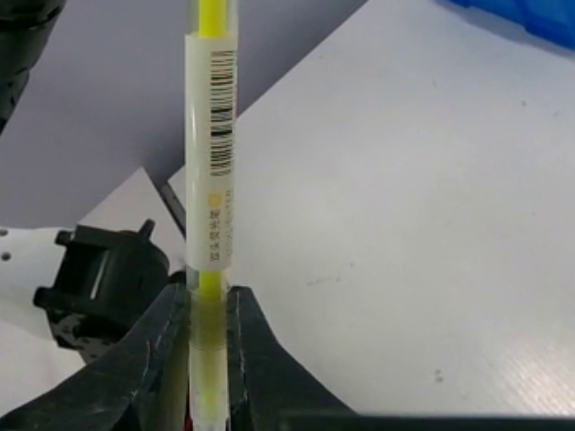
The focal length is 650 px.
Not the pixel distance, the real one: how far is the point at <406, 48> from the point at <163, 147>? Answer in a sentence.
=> The point at <163, 147> lies at a distance from the point at <406, 48> of about 288 millimetres.
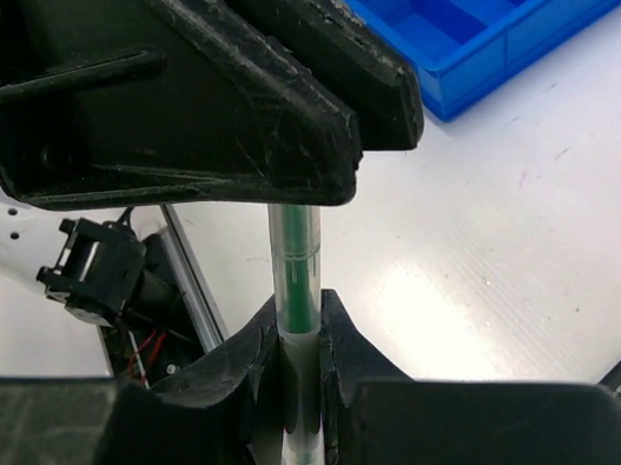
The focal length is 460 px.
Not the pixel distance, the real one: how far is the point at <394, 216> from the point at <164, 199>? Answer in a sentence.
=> The point at <164, 199> lies at a distance from the point at <394, 216> of about 408 millimetres.
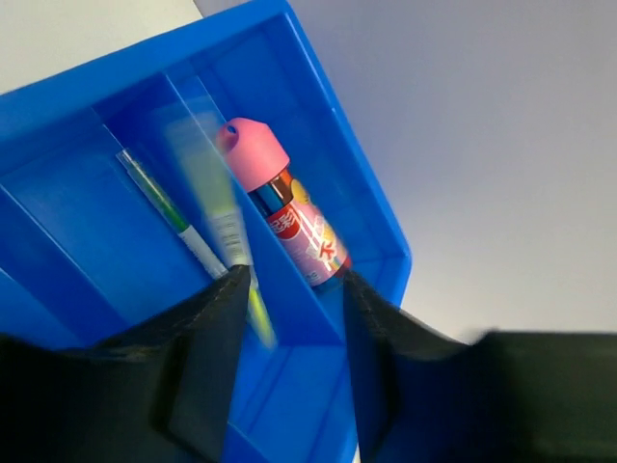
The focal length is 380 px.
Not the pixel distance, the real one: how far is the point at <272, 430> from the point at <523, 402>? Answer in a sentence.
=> The point at <523, 402> lies at a distance from the point at <272, 430> of about 206 millimetres.
